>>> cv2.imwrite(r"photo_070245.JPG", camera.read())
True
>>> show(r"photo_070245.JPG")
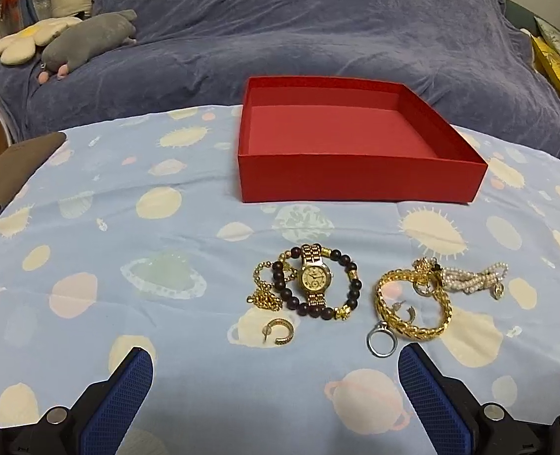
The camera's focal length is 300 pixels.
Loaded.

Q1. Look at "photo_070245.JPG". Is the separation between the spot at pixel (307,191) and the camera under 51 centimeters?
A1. Yes.

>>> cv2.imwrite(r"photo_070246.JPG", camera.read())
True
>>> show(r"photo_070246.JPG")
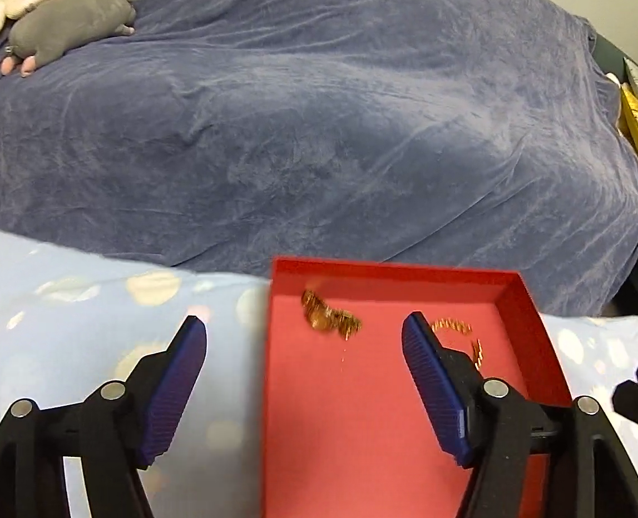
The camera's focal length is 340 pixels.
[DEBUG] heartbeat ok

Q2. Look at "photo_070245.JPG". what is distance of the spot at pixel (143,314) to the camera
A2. 18.7 centimeters.

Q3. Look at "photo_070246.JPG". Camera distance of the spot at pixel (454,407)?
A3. 7.4 centimeters.

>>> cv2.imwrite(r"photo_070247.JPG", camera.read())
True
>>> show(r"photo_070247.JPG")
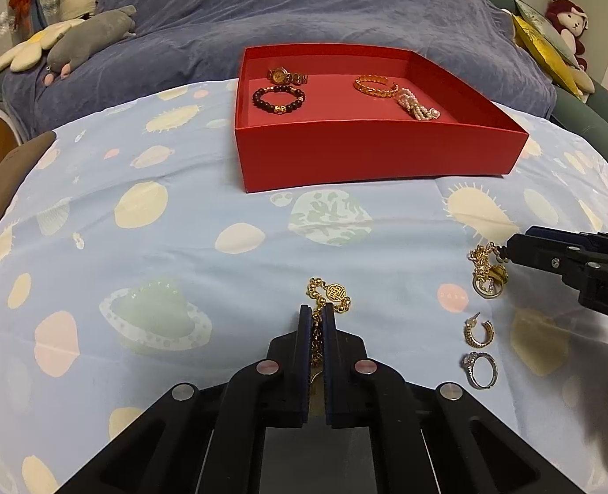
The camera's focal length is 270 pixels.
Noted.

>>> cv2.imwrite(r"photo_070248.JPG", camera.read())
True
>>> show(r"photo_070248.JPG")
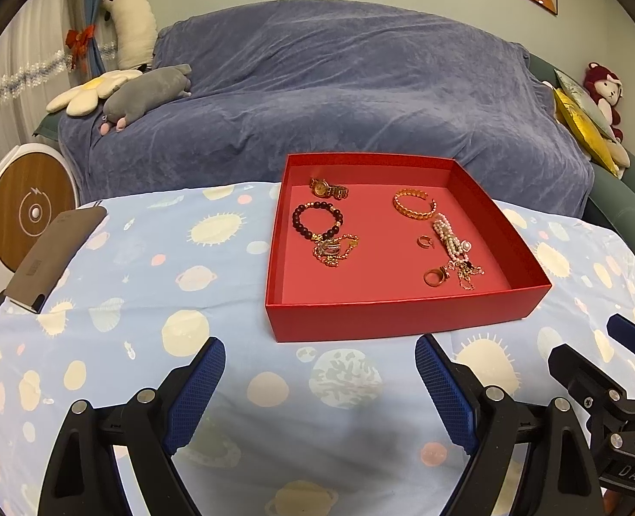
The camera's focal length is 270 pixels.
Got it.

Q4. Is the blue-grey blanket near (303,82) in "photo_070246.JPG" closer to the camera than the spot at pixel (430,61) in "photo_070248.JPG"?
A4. Yes.

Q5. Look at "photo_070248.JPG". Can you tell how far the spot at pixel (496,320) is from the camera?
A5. 19.3 centimeters.

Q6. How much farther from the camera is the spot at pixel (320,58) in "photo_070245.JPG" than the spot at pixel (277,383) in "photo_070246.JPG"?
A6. 52.2 centimeters.

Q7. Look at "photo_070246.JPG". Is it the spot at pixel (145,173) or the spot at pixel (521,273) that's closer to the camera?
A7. The spot at pixel (145,173).

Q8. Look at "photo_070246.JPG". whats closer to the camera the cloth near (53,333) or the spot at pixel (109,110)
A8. The cloth near (53,333).

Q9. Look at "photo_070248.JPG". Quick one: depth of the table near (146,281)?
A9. 23.7 centimeters.

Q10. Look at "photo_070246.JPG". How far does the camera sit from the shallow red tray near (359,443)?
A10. 22.1 centimeters.

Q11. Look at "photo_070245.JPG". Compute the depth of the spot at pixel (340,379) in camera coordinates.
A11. 15.8 centimeters.

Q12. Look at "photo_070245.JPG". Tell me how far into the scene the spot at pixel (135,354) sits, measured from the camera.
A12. 9.3 centimeters.

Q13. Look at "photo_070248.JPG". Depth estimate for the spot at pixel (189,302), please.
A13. 22.0 centimeters.

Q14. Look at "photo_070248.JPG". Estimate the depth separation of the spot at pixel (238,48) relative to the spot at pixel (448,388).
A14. 85.7 centimeters.

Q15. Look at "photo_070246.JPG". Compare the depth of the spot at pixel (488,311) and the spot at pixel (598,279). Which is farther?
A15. The spot at pixel (598,279).

